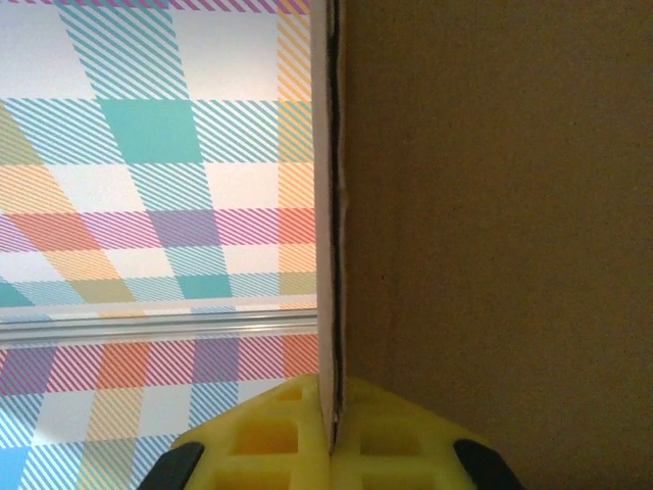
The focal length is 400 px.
From the lens, the panel at column 490, row 203 is about 12.3 cm away.
For the spot at column 472, row 57 versus the spot at column 212, row 176, the deeper object is the spot at column 212, row 176.
Along the camera's viewing axis, the spot at column 71, row 58 is 35.1 cm out.
The range from the camera to the spot at column 28, row 349 is 76.6 cm.
Of the spot at column 415, row 284 and the spot at column 218, row 70, nearest the camera position is the spot at column 415, row 284.
The camera's distance to the spot at column 143, row 129 comes out to 42.1 cm.
The estimated distance from the spot at column 71, row 58 to the panel at column 490, row 203 is 38.7 cm.
